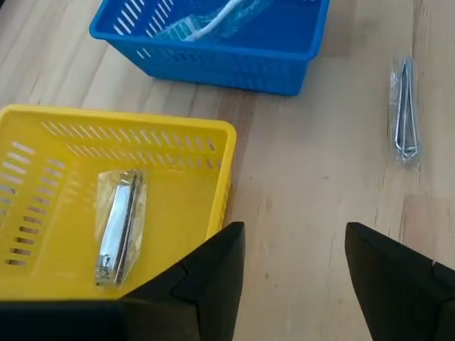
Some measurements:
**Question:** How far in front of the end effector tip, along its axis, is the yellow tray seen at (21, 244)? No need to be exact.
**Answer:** The yellow tray seen at (21, 244) is 9cm ahead.

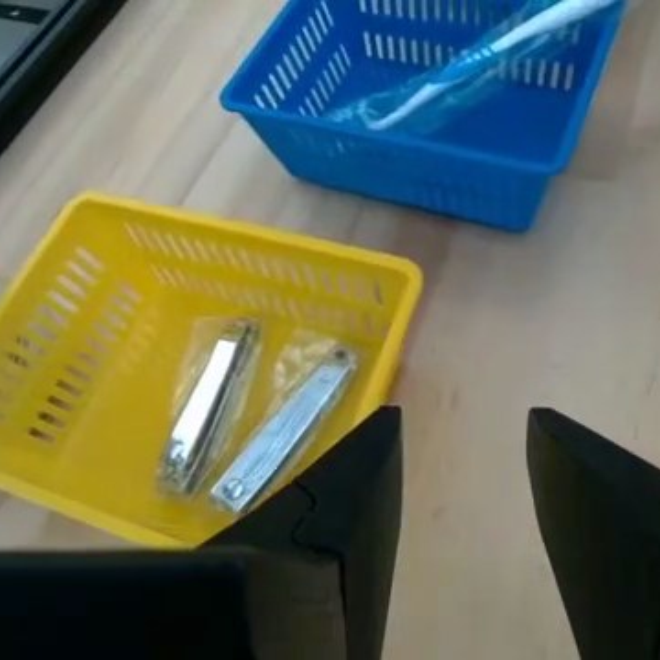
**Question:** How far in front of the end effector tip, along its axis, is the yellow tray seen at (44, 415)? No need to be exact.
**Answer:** The yellow tray seen at (44, 415) is 12cm ahead.

